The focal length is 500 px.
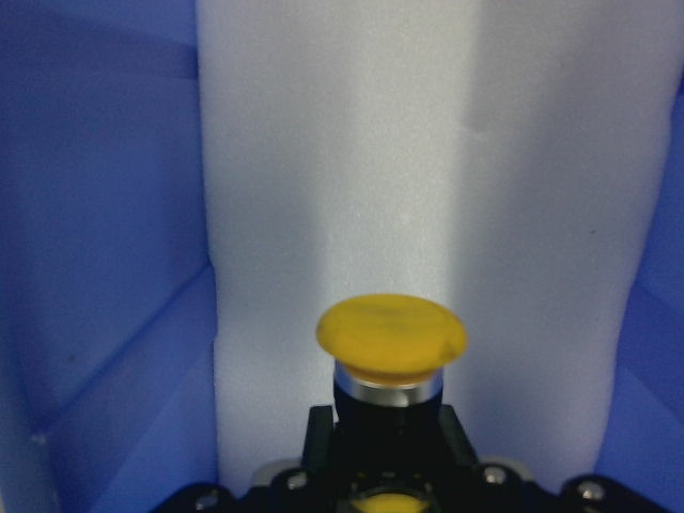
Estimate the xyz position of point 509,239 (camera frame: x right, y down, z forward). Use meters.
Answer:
(0.066, -0.007, 0.198)

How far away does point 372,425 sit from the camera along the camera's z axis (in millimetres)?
136

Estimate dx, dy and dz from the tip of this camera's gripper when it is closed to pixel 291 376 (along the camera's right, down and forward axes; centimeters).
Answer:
(-3.6, -0.4, 6.3)

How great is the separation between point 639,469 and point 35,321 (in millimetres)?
217

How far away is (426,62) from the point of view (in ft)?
0.591

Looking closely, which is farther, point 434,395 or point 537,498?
point 434,395

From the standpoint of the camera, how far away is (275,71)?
184 millimetres

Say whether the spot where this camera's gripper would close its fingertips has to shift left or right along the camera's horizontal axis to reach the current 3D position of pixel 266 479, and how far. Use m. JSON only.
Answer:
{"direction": "left", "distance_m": 0.030}

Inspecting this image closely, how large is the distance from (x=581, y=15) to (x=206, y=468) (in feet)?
0.769

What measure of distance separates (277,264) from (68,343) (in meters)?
0.098

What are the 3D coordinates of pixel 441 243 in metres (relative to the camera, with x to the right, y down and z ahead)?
(0.039, -0.005, 0.200)

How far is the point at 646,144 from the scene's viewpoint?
0.183 m

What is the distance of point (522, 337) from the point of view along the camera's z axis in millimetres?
210

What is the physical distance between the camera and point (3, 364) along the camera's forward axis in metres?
0.099

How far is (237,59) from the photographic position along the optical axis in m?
0.183

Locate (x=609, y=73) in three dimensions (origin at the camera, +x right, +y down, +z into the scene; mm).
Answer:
(95, -66, 177)

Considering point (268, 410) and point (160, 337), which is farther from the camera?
point (268, 410)

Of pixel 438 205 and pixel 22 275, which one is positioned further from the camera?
pixel 438 205

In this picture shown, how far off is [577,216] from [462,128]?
57 mm

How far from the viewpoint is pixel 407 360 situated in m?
0.137

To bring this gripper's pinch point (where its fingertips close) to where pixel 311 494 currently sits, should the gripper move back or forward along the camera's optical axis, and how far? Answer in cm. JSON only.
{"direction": "back", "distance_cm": 4.4}

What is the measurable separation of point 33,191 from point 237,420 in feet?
0.516

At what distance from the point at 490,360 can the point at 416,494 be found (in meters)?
0.098

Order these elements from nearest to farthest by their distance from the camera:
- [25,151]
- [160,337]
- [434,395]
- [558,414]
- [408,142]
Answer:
[25,151] → [434,395] → [160,337] → [408,142] → [558,414]

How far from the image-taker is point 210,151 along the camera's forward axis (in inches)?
7.64

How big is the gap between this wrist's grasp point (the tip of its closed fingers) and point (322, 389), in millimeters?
68

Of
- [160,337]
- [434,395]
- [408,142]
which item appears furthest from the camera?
[408,142]
